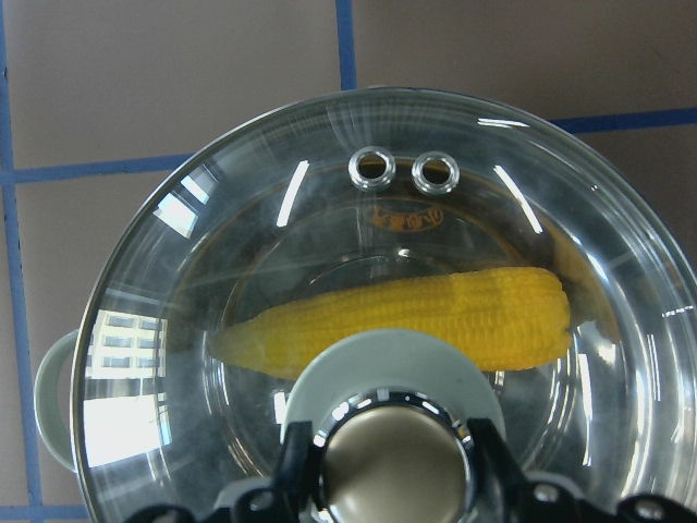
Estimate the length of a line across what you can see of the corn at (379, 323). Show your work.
Actual span ≈ 16.7 cm
Opposite edges: (222, 330), (568, 315)
Span in pixels = √((568 − 222)² + (330 − 315)²) = 346 px
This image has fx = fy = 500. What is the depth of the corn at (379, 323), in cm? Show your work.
Depth = focal length × actual span ÷ span in pixels = 500 × 16.7 ÷ 346 = 24.1 cm
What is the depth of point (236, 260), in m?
0.243
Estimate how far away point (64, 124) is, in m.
0.348
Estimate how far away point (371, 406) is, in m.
0.141
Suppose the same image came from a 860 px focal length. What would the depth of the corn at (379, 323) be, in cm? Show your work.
Depth = focal length × actual span ÷ span in pixels = 860 × 16.7 ÷ 346 = 41.5 cm
